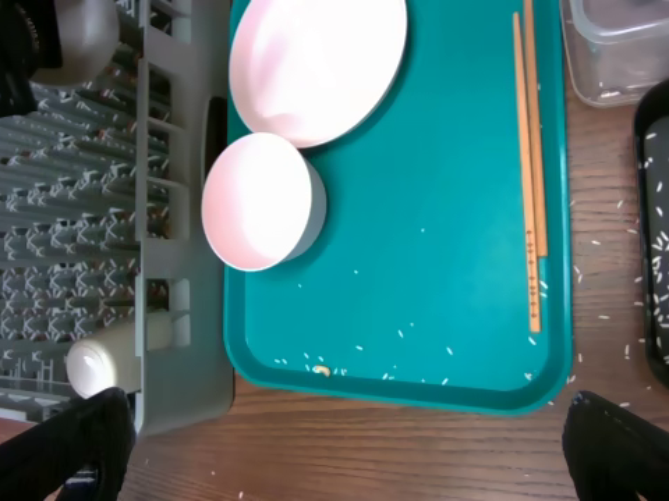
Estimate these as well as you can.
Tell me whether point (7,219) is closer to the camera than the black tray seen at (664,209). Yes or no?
No.
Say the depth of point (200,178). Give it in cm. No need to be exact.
The depth is 43 centimetres.
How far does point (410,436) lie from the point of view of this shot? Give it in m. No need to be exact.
Its depth is about 0.36 metres.
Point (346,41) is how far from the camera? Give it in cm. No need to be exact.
41 centimetres or so.
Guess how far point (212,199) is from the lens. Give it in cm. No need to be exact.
I'd say 42 centimetres.
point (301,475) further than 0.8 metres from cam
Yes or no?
No.
